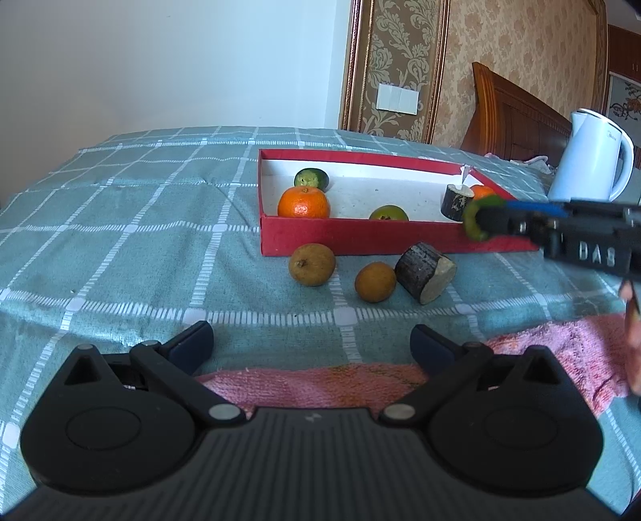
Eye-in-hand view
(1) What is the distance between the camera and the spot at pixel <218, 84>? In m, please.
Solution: around 0.746 metres
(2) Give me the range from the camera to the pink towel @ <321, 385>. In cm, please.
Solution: around 12.0 centimetres
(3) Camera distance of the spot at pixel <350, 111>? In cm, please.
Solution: around 84.7 centimetres
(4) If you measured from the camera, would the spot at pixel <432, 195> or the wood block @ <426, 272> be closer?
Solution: the wood block @ <426, 272>
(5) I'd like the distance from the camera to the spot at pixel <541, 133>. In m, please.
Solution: around 1.223 metres
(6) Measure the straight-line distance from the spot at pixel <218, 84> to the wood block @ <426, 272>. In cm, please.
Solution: around 83.6 centimetres
